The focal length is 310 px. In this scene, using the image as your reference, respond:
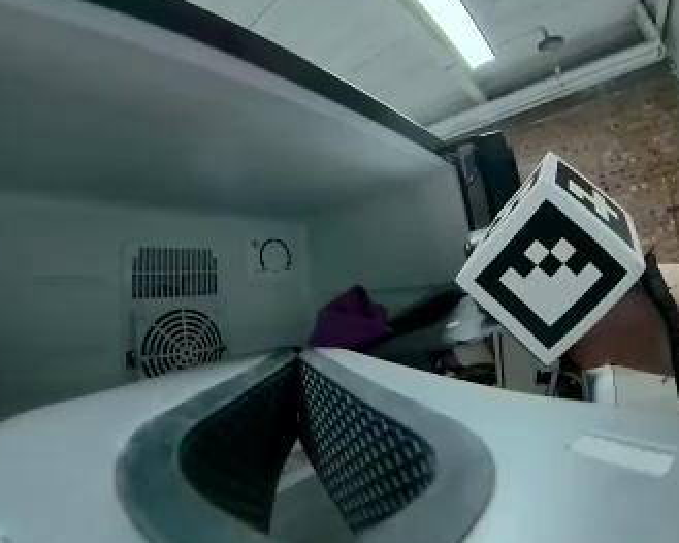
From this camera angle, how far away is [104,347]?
22.6cm

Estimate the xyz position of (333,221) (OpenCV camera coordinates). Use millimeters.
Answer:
(-7, -59, 376)

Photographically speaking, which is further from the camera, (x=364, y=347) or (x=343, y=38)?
(x=343, y=38)

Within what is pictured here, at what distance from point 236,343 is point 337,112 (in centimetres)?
25.9

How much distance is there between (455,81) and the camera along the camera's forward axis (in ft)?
8.756

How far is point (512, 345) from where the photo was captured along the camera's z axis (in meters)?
0.155

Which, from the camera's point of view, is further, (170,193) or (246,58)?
(170,193)

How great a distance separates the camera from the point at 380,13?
171.4 centimetres

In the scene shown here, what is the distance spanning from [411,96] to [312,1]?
1.658 meters

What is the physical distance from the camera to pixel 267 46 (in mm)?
115

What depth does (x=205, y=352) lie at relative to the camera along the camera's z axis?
0.958ft

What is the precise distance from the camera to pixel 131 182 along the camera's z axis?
0.196 m

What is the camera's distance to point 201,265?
301 mm

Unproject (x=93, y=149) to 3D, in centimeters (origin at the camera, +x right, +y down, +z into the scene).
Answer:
(-14.2, -6.5, 13.7)

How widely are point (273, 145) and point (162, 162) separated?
0.247 ft

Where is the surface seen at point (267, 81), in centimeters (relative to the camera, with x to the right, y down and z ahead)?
(-3.1, -8.4, 11.9)

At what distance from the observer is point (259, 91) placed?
0.120 m

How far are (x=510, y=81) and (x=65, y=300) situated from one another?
12.041 feet

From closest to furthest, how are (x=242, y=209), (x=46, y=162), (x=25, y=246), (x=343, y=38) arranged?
(x=46, y=162) → (x=25, y=246) → (x=242, y=209) → (x=343, y=38)

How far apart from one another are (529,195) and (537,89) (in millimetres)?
3252

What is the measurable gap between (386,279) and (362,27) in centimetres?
233.6

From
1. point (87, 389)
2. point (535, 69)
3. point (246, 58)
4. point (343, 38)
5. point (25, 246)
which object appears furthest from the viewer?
point (535, 69)

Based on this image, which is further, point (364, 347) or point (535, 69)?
point (535, 69)
